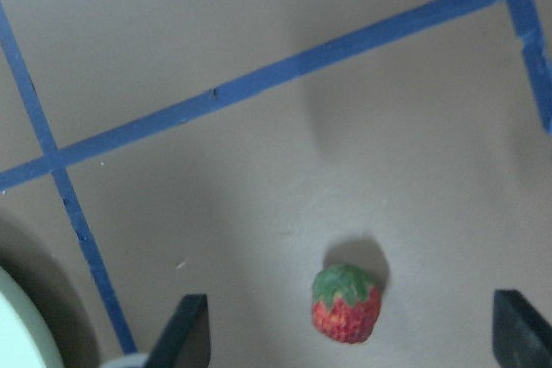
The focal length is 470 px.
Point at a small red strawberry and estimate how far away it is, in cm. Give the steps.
Location: (347, 300)
Edge pixels: (344, 342), (348, 265)
Size in the image = sqrt((348 - 344)^2 + (342 - 265)^2) = 77 px
True size ≈ 3.2 cm
Depth = focal length * true size / size in the image = 470 * 3.2 / 77 = 19.5 cm
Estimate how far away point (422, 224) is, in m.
0.21
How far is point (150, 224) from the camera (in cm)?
23.7
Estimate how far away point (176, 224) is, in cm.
23.4
